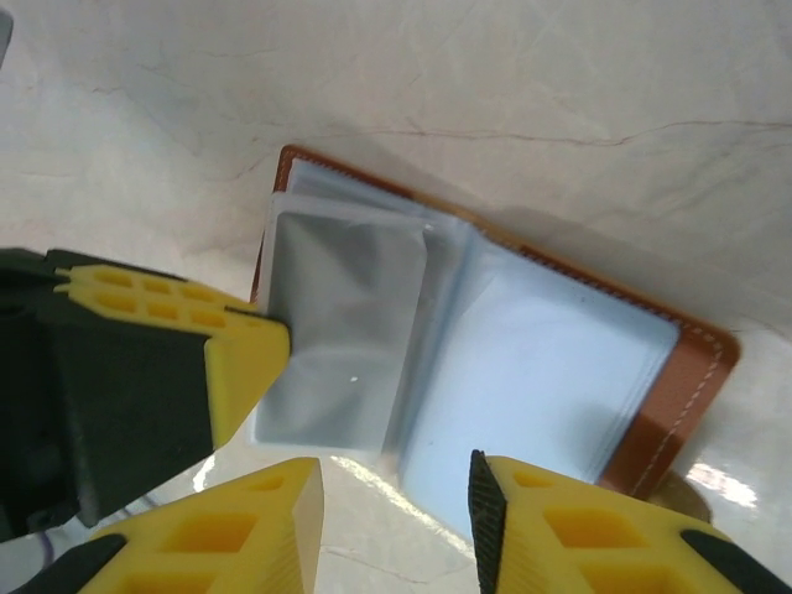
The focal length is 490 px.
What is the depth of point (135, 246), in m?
0.257
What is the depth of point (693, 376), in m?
0.119
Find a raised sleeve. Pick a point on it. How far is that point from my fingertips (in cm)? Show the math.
Where the fingertips would meet: pixel (398, 482), depth ~ 9.3 cm
Raised sleeve: pixel (340, 327), depth ~ 16.6 cm
Ahead = object depth - fingertip depth = 16.6 - 9.3 = 7.3 cm
Right of the fingertips ~ -1.8 cm
Down from the fingertips ~ -2.5 cm
Straight-line distance = sqrt(ahead**2 + right**2 + down**2) = sqrt(7.3**2 + (-1.8)**2 + (-2.5)**2) = 7.9 cm
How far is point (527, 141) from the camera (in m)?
0.139
